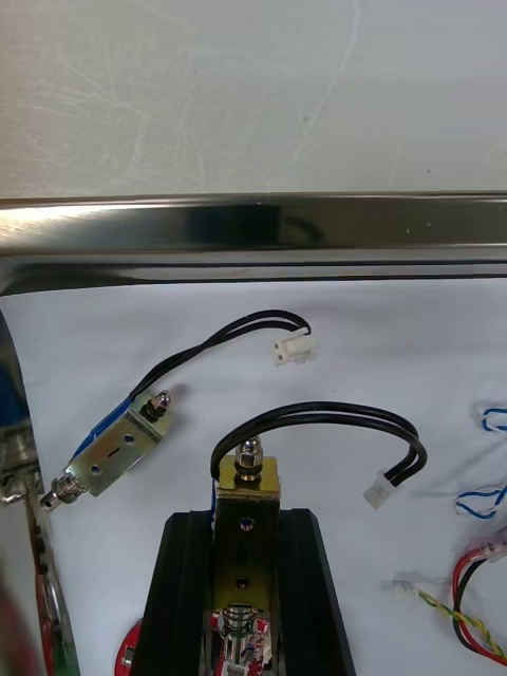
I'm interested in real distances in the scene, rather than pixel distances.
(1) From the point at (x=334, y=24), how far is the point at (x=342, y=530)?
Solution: Roughly 154 millimetres
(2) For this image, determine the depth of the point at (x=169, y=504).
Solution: Roughly 139 millimetres
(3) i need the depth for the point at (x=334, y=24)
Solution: Roughly 104 millimetres
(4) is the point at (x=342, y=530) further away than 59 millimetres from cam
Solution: Yes
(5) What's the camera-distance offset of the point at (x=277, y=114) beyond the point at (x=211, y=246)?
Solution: Roughly 20 millimetres
